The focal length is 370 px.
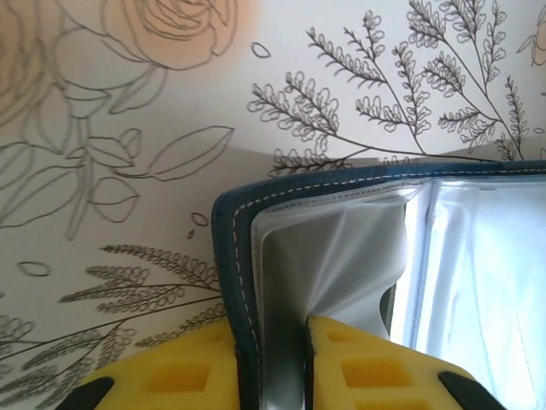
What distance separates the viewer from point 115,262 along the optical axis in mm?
81

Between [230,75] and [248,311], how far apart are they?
0.051m

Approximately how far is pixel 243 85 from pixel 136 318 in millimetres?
59

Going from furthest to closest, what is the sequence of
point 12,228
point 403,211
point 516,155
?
point 516,155
point 403,211
point 12,228

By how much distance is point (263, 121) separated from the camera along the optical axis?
0.087 meters

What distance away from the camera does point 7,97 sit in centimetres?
6.5

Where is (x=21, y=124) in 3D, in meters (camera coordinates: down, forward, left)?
(-0.015, 0.067, 0.046)

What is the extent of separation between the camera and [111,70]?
0.071m

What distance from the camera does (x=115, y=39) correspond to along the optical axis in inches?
2.74

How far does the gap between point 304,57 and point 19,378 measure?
95mm

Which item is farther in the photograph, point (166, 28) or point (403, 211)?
point (403, 211)

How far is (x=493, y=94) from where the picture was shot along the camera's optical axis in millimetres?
119

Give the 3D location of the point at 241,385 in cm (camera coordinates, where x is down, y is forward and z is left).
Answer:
(3.6, 7.4, 0.6)

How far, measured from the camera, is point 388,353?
0.070m

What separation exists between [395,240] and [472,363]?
0.229 feet

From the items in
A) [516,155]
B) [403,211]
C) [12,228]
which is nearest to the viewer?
[12,228]

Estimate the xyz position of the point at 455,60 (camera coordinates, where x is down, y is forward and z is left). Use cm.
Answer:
(-4.2, 10.8, -5.4)

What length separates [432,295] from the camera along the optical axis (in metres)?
0.124

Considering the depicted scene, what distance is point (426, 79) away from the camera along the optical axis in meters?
0.105

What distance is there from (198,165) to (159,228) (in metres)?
0.017

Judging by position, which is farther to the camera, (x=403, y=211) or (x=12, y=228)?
(x=403, y=211)

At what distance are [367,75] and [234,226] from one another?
0.054 meters
